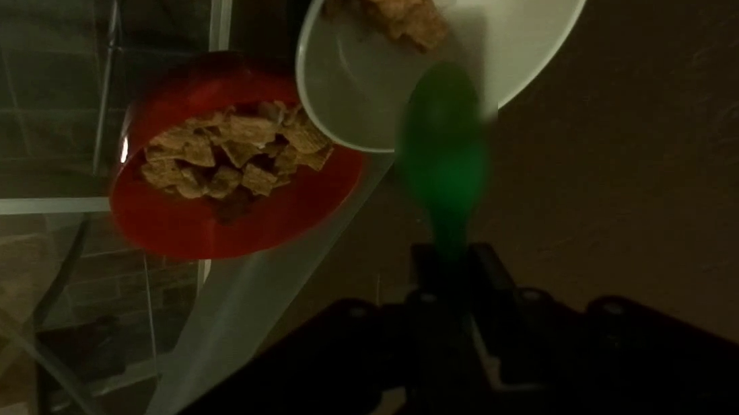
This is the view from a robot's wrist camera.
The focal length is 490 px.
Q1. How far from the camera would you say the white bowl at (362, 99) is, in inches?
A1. 9.2

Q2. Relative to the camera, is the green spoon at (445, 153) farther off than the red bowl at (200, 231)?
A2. no

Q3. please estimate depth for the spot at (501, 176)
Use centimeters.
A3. 32.3

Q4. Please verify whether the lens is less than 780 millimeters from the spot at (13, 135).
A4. no

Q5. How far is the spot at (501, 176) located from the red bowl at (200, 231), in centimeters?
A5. 19.0

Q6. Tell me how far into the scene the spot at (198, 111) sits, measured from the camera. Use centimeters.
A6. 20.2

